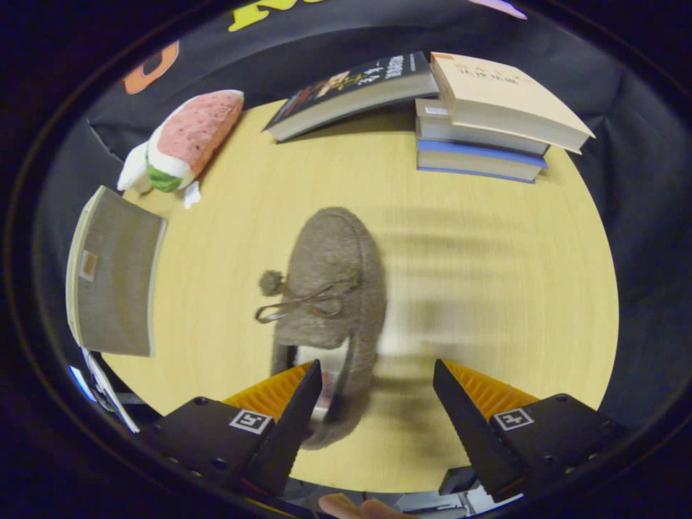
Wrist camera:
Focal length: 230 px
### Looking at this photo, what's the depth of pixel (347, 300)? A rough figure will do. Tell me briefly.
I'd estimate 6 inches.

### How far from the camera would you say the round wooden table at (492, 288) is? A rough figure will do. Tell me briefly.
Estimated at 7 inches.

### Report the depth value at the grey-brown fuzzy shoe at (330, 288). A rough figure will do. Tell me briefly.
Estimated at 6 inches.

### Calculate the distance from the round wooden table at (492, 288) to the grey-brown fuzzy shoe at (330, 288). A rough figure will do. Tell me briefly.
My estimate is 6 inches.

